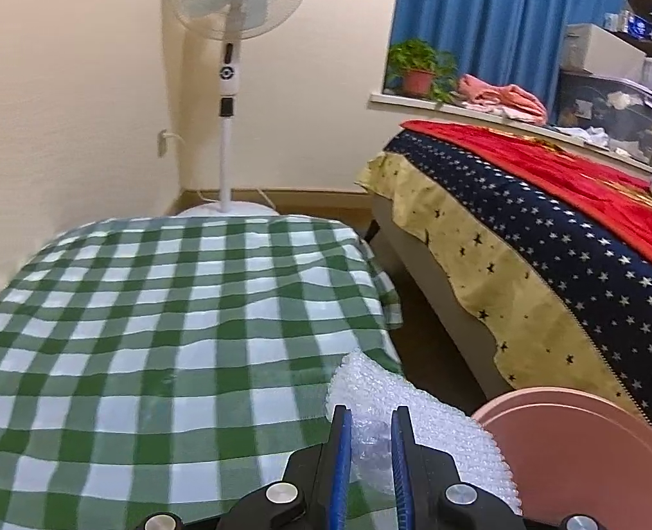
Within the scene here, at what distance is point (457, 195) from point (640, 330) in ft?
1.462

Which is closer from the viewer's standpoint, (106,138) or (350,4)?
(106,138)

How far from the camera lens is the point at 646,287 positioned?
0.291 m

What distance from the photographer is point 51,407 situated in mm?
237

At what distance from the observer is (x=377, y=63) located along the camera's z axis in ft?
4.660

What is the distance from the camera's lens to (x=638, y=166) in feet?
5.537

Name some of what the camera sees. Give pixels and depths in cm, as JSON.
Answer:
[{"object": "green checked table", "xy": [116, 382], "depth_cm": 27.1}, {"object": "pink bin", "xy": [598, 478], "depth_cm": 28.6}]

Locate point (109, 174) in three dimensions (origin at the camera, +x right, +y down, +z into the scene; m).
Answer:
(-0.494, -0.219, 0.792)

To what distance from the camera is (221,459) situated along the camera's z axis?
0.226 meters

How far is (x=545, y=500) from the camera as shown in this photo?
333mm

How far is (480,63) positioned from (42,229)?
2279 millimetres

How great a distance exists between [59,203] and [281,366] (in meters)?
0.539

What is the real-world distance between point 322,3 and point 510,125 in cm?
95.9

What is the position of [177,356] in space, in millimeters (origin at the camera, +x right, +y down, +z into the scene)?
(-123, 71, 303)

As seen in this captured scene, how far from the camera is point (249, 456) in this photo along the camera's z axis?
0.753 feet

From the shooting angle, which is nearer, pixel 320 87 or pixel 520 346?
pixel 520 346

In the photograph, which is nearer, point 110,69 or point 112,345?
point 112,345

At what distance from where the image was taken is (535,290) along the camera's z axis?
447mm
